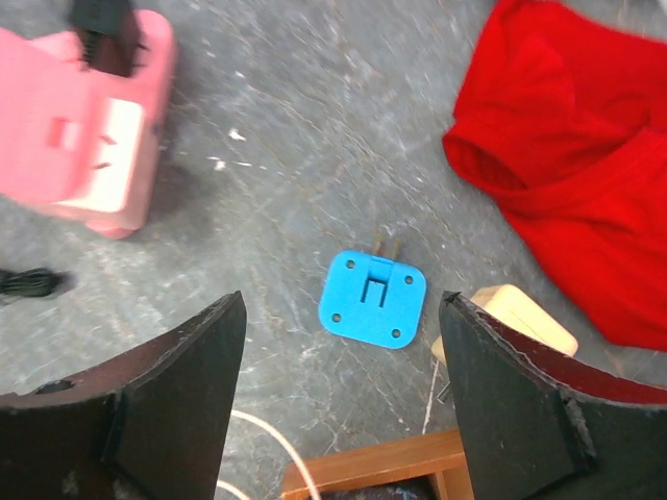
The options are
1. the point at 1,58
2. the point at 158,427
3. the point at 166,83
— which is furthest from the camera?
the point at 166,83

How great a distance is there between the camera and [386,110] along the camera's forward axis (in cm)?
32.8

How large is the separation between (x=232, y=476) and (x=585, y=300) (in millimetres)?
250

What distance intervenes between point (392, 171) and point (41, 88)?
210mm

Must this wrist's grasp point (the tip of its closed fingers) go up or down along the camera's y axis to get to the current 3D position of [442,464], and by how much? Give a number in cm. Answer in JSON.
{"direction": "down", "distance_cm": 10.2}

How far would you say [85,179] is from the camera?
8.80 inches

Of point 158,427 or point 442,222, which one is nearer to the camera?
point 158,427

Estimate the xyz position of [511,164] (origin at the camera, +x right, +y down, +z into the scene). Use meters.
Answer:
(0.118, -0.057, 0.296)

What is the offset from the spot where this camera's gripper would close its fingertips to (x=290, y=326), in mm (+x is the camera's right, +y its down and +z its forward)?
(-32, 34, 154)

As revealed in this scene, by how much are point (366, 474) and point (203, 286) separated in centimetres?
15.6

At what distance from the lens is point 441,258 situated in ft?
1.03

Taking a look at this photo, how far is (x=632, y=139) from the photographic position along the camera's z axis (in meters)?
0.27

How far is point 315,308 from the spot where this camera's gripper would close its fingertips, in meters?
0.16

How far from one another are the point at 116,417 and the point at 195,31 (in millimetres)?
331

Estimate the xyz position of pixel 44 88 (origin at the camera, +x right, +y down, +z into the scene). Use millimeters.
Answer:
(-126, -71, 199)

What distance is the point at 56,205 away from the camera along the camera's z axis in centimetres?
22.5

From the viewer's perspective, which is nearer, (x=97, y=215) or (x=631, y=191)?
(x=97, y=215)

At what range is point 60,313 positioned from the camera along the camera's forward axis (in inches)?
11.85

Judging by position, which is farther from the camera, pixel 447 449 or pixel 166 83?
pixel 166 83

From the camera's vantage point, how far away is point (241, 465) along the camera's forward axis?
11.43 inches

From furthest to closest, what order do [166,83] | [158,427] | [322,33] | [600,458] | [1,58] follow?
[322,33] > [166,83] > [1,58] > [158,427] > [600,458]

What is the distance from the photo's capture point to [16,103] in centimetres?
19.1

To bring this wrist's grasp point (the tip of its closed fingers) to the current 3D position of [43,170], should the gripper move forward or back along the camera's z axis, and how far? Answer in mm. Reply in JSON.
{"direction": "forward", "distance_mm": 52}

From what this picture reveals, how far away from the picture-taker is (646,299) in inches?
10.19

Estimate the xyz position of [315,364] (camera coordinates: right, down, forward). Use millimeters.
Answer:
(-12, 76, 301)

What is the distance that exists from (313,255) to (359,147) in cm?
8.5

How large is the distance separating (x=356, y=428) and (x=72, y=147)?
0.756 feet
